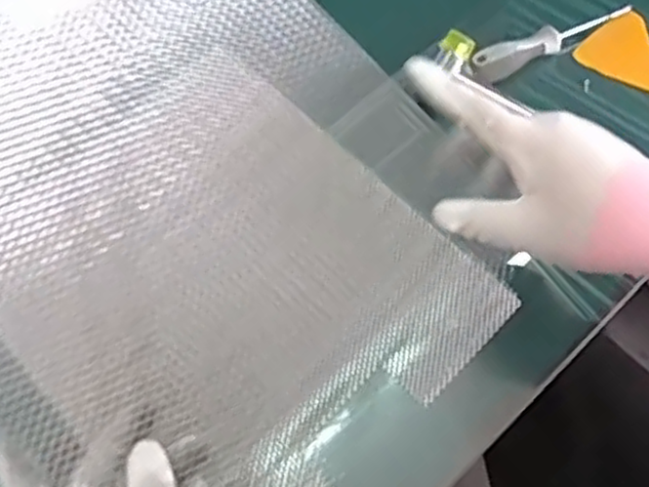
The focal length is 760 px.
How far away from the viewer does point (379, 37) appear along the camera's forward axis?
105.7cm

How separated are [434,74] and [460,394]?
367 millimetres

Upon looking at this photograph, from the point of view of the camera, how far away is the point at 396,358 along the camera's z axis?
0.538m

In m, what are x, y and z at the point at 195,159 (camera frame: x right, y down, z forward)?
(-0.087, -0.058, 0.521)

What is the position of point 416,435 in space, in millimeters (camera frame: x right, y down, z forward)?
(82, 167, 692)

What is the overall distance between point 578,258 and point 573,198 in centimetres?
3.3

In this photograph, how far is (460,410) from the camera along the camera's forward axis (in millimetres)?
693

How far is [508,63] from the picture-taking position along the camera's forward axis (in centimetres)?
59.1

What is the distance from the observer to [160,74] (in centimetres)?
48.7

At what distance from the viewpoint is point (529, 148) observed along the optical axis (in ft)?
1.300

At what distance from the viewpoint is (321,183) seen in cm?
56.8

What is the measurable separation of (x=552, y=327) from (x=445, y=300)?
6.71 inches

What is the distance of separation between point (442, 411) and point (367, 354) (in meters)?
0.183

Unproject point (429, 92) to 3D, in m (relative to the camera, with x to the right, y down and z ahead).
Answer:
(0.059, -0.084, 0.413)

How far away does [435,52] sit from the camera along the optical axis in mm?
581

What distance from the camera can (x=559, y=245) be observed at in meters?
0.407
